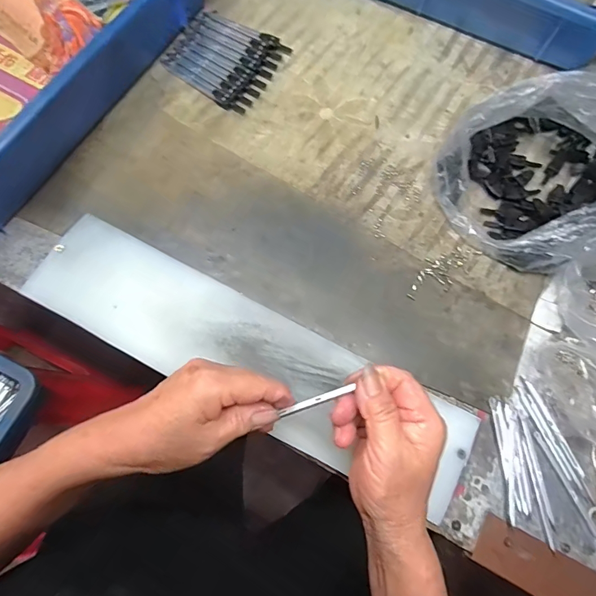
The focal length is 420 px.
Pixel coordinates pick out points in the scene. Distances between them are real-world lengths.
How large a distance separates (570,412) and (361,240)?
0.774ft

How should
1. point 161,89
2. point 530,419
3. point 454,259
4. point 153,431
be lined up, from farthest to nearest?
1. point 161,89
2. point 454,259
3. point 530,419
4. point 153,431

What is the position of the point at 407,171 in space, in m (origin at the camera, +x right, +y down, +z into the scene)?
(0.115, -0.133, 0.440)

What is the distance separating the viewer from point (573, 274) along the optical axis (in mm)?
376

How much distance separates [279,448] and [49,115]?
75.4 centimetres

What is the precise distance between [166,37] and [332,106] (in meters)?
0.195

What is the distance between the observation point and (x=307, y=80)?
465 millimetres

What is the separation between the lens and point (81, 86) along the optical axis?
14.89 inches

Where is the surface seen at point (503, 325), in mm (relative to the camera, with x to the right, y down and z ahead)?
(192, 26, 391)

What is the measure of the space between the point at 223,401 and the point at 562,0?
504 mm

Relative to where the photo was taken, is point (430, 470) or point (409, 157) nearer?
point (430, 470)

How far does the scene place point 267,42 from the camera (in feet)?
1.546

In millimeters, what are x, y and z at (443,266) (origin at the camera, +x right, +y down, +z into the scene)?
(141, -31, 406)

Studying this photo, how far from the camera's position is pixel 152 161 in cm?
41.8

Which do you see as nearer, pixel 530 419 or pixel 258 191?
pixel 530 419

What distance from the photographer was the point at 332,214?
0.418 m

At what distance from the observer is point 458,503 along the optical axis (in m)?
0.339

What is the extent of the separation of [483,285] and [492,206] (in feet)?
0.283

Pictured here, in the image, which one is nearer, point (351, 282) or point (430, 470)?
point (430, 470)

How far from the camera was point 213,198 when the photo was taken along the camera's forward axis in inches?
16.37

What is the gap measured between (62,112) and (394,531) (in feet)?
1.399

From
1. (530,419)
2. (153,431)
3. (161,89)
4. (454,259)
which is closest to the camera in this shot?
(153,431)

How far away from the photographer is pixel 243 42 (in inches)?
18.25
